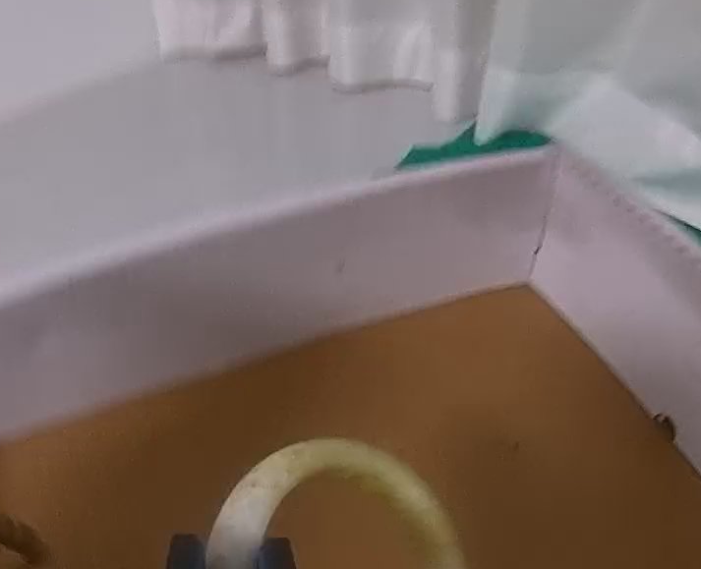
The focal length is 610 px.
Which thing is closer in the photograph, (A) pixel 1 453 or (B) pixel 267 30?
(A) pixel 1 453

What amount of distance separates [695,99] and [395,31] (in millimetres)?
375

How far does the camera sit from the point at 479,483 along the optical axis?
267mm

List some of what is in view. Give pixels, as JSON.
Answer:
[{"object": "pale yellowish bangle", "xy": [394, 499]}]

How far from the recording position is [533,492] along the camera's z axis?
0.26 m

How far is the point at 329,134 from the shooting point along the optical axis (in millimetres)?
639

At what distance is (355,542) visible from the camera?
246mm

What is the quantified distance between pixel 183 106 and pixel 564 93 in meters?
0.46

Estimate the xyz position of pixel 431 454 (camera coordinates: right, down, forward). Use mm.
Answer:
(40, 79, 281)

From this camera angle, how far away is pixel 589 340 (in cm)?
35.3

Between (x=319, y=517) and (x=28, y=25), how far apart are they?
84.5cm

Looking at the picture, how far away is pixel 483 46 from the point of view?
0.60 metres

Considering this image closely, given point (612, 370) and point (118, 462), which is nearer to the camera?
point (118, 462)

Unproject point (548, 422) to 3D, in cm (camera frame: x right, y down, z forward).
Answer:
(10.5, 6.7, 29.9)

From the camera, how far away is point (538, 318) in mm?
366

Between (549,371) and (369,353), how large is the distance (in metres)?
0.10

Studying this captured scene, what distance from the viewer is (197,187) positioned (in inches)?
21.47

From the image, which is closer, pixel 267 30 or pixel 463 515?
pixel 463 515
